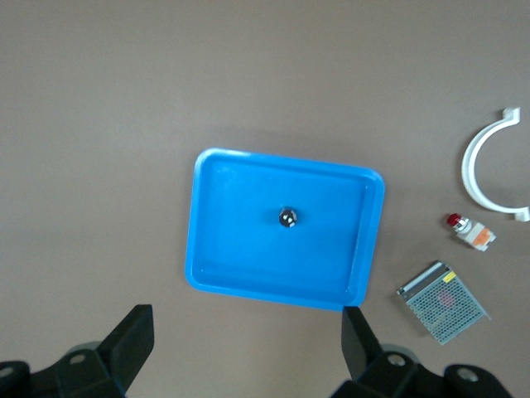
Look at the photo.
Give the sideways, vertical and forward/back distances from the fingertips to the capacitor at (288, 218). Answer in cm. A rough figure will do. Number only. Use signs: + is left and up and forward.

[-5, +0, +38]

